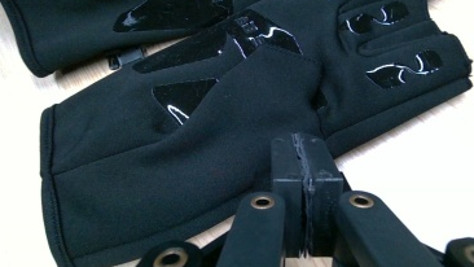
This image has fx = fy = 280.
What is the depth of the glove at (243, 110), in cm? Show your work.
True size ≈ 18.5 cm
Edge pixels: (43, 208), (428, 21)
Size in the image = sqrt((428 - 43)^2 + (208 - 21)^2) = 428 px
Distance = focal length * true size / size in the image = 280 * 18.5 / 428 = 12.1 cm
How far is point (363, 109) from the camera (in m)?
0.113
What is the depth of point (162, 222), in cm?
10.1
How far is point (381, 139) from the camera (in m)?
0.114
